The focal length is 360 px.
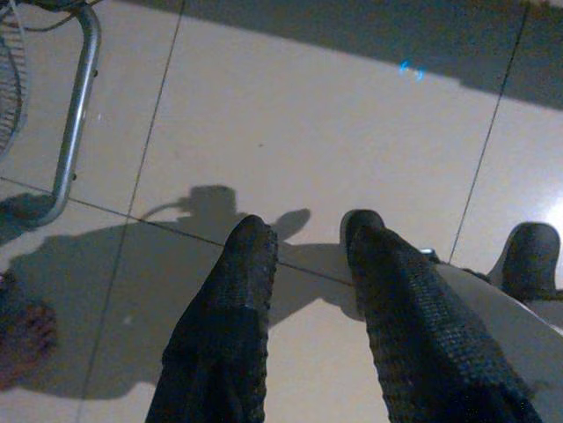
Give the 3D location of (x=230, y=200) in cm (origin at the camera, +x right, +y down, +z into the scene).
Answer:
(-9.3, -2.5, 62.9)

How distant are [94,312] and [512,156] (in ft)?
2.623

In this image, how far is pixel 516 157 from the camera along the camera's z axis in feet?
1.859

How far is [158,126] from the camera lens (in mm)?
639

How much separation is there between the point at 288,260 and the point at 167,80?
1.270 feet

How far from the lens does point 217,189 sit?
0.632 m

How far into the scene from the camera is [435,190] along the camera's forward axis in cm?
58.5

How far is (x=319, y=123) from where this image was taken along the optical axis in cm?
60.2

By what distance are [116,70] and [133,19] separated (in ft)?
0.309

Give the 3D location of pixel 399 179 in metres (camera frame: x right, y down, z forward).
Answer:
(0.194, -0.059, 0.591)

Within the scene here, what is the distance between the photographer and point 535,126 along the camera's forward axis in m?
0.560

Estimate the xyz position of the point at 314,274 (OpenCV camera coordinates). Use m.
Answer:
(0.053, 0.104, 0.614)

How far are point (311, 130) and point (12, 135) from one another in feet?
1.663

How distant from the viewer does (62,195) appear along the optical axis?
2.102ft

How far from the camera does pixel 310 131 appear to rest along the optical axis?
60.4 cm

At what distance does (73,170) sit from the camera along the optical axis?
64.2 centimetres

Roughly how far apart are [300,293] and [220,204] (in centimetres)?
21.1

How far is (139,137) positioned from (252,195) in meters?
0.235
